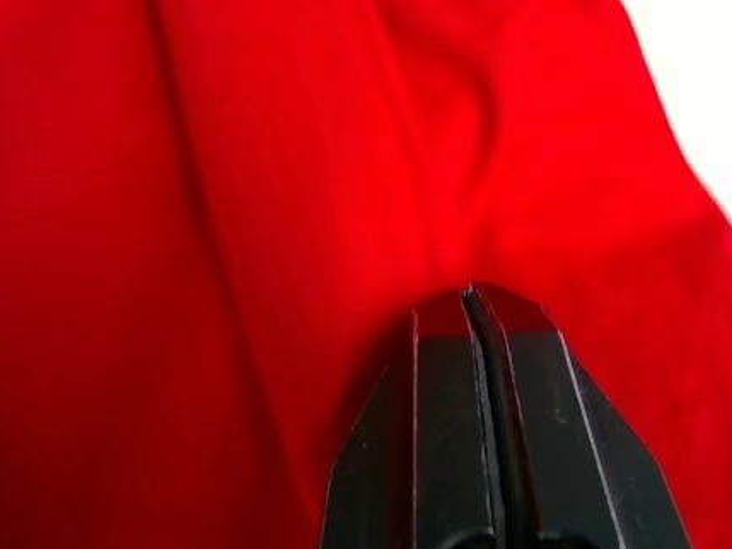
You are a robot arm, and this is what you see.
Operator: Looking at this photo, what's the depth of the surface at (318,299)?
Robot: 96 millimetres
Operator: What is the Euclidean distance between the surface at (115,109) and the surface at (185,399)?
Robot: 53 millimetres
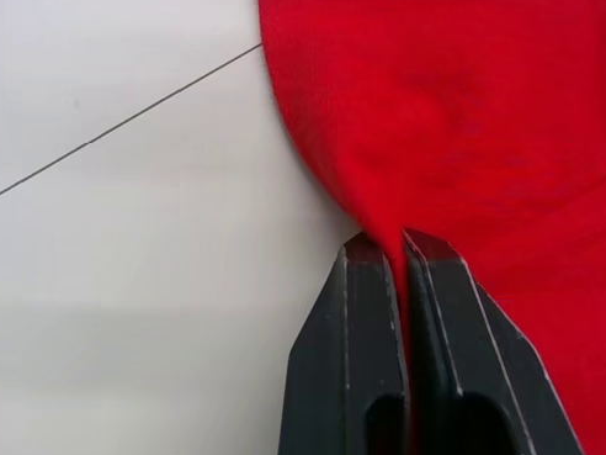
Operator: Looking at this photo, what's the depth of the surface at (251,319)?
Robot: 100 millimetres
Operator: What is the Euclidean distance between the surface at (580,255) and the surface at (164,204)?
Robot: 89 millimetres
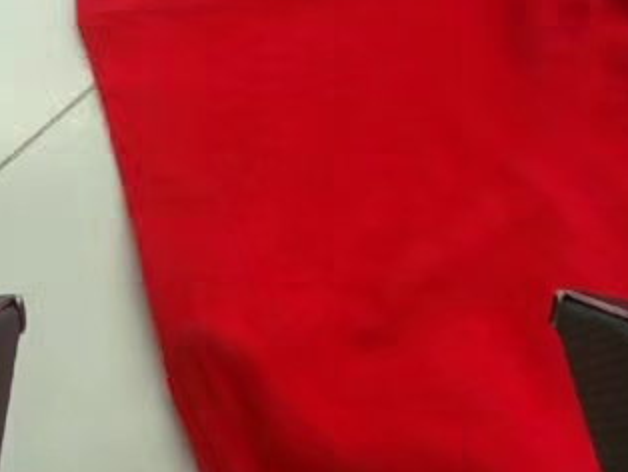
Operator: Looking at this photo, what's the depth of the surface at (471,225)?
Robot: 165 millimetres
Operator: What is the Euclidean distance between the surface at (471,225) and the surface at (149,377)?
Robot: 71 millimetres
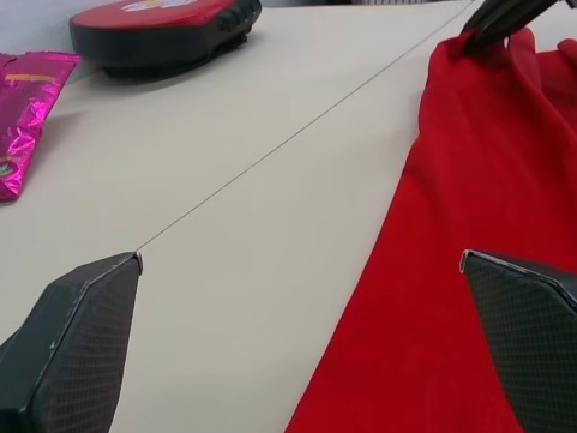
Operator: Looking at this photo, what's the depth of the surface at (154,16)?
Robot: 519 millimetres
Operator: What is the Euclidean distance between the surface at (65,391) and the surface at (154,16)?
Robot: 534 millimetres
